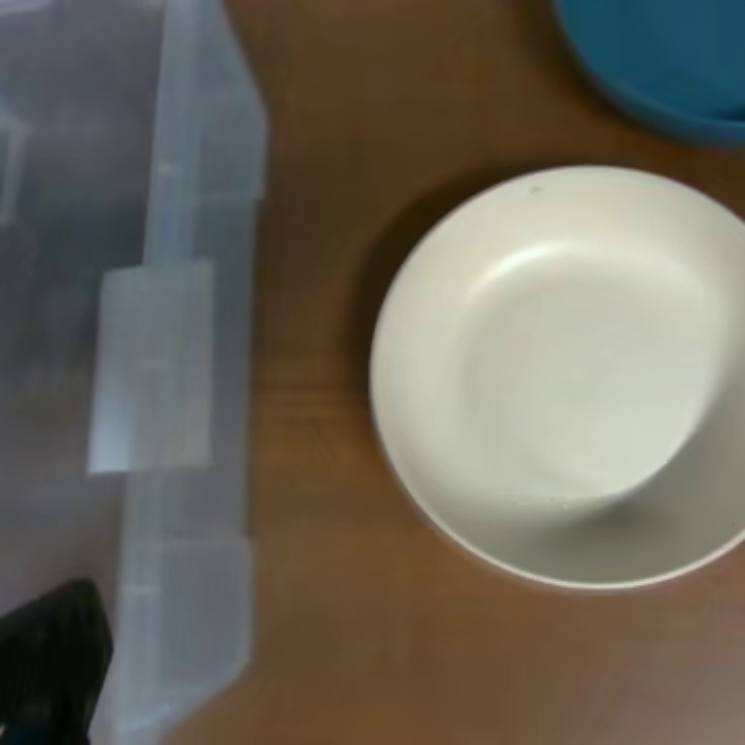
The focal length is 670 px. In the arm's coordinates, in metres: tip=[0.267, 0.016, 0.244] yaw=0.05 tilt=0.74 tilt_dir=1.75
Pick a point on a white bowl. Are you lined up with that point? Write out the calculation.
White bowl: at (592, 352)
Going straight down, the gripper lands at: (489, 591)
Gap right in the image ≈ 0.058 m
Gap up in the image ≈ 0.123 m
Image right, in the arm's axes = (cos(yaw), sin(yaw)) = (cos(0.05), sin(0.05)) = (0.999, 0.050)
Image up, in the arm's axes = (-sin(yaw), cos(yaw)) = (-0.050, 0.999)
Move = gap right × image right + gap up × image up = 0.058 × (0.999, 0.050) + 0.123 × (-0.050, 0.999) = (0.052, 0.126) m
Target = tip + move = (0.267, 0.016) + (0.052, 0.126) = (0.319, 0.142) m
Distance to move = √(0.052² + 0.126²) = 0.136 m
Lined up (within 0.02 m)? 0.136 ≥ 0.02, so no
